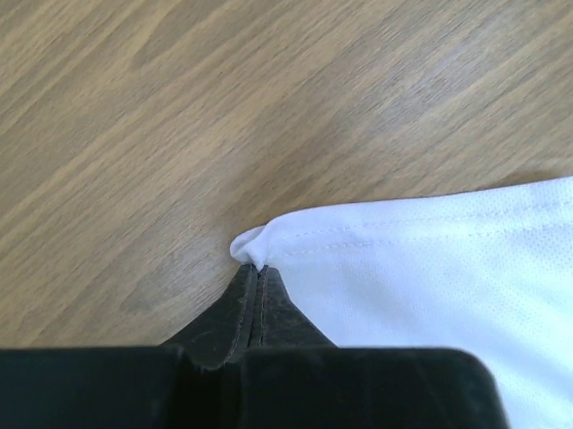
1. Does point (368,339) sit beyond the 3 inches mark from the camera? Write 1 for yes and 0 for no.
1
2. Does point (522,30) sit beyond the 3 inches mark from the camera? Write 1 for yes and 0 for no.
1
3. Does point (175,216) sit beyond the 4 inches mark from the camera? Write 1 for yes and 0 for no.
1
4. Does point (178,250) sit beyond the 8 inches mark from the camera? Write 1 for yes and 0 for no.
0
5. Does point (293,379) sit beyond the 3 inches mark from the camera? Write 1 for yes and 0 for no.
0
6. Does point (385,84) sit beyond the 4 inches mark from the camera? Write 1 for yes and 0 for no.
1
